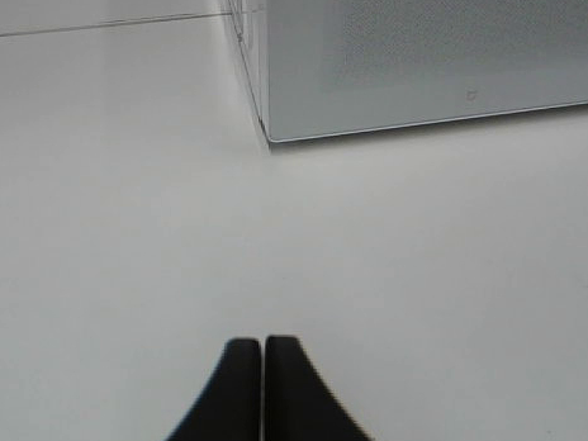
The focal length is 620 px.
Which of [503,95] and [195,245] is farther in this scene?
[503,95]

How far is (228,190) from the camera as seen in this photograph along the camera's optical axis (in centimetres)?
51.3

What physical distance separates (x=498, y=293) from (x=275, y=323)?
0.156 m

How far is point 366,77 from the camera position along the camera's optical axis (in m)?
0.503

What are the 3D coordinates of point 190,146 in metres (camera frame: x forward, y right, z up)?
(0.552, -0.092, 0.066)

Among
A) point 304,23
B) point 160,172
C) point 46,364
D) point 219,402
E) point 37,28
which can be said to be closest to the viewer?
point 219,402

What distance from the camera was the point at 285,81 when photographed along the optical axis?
48.6 cm

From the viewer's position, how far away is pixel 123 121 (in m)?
0.578

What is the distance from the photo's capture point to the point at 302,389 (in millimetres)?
95

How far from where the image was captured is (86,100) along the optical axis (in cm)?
60.0

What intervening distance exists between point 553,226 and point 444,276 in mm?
100

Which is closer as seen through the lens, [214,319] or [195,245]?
[214,319]

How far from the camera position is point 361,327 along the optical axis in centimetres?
42.4

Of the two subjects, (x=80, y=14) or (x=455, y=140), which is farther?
(x=80, y=14)

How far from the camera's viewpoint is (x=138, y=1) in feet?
2.387

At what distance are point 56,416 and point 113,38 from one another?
0.436 m

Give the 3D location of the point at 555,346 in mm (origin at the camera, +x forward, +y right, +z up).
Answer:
(415, 168, -81)

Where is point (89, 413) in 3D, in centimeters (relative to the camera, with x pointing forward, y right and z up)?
(38.2, -12.6, -11.9)

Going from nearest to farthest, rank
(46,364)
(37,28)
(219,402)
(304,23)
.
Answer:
(219,402), (46,364), (304,23), (37,28)

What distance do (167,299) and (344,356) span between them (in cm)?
13.0

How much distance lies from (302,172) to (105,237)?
169 mm

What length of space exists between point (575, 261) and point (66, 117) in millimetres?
450

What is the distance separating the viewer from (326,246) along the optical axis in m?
0.473
